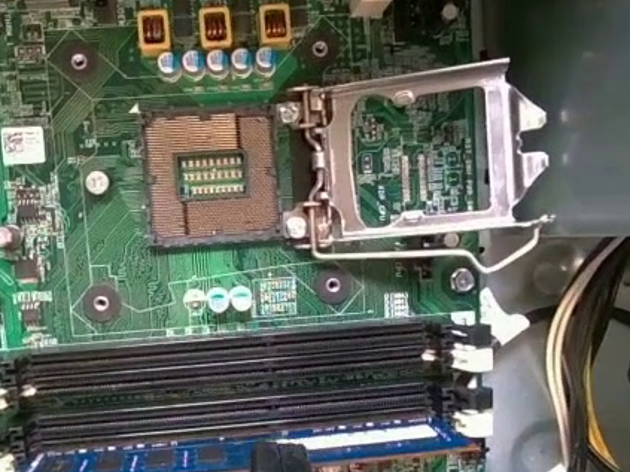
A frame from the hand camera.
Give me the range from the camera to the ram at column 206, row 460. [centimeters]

17.7 centimeters

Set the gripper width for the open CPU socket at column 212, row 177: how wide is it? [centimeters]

4.0 centimeters

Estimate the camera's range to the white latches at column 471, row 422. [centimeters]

18.3 centimeters

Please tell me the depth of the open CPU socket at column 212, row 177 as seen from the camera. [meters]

0.186 meters

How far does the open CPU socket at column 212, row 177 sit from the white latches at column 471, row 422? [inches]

4.4 inches

